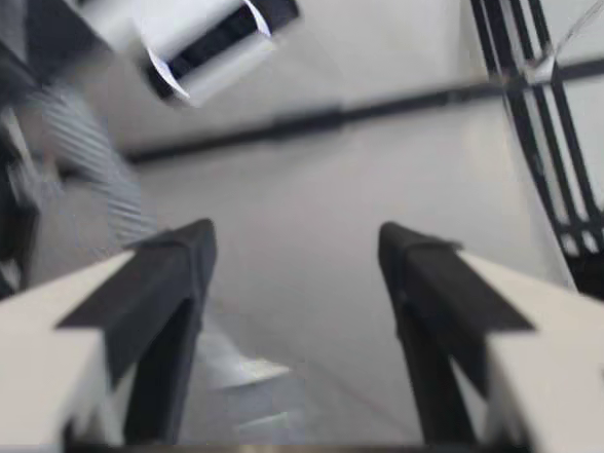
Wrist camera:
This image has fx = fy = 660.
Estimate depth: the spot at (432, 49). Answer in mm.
around 805 millimetres
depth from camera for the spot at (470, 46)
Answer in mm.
around 800 millimetres
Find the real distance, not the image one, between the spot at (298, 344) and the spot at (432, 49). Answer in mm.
around 401 millimetres
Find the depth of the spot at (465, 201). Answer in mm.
around 714 millimetres
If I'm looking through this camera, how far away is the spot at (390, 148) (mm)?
around 780 millimetres
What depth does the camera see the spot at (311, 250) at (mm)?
around 719 millimetres
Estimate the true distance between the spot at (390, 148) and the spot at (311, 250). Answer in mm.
around 164 millimetres
